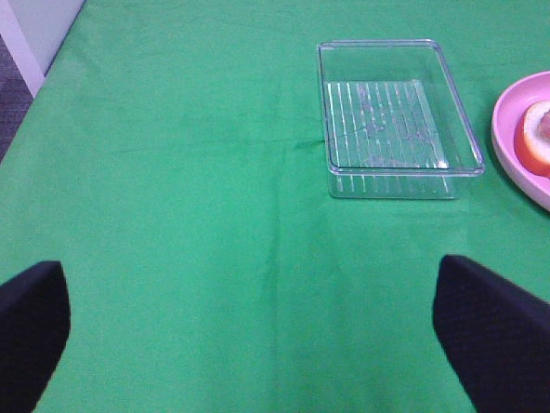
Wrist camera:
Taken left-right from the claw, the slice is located 28.2 cm to the right.
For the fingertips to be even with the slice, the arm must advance 33.2 cm.
